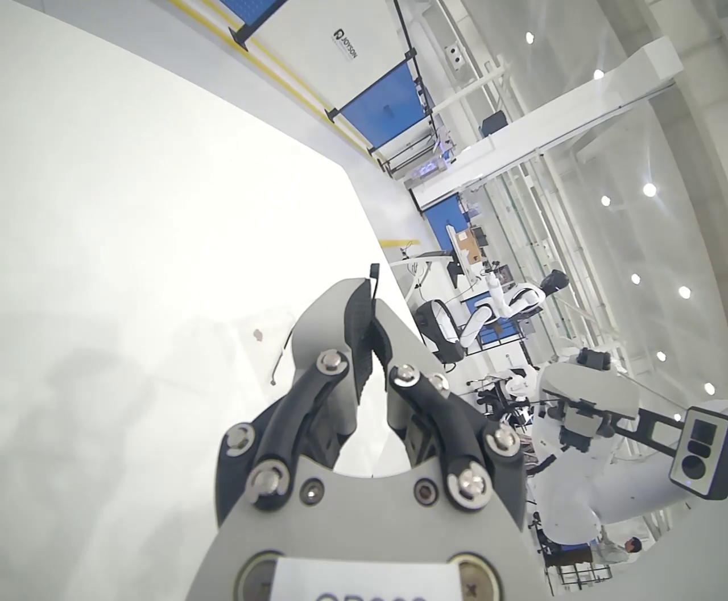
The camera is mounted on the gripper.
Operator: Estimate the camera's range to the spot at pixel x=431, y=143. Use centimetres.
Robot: I'd say 491.9 centimetres.
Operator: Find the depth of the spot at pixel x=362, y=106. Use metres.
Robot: 3.335 metres from the camera.
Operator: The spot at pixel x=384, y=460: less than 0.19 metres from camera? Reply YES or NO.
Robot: NO.
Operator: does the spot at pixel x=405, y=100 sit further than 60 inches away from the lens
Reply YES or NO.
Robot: YES.
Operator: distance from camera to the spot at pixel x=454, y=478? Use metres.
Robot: It's roughly 0.061 metres from the lens.
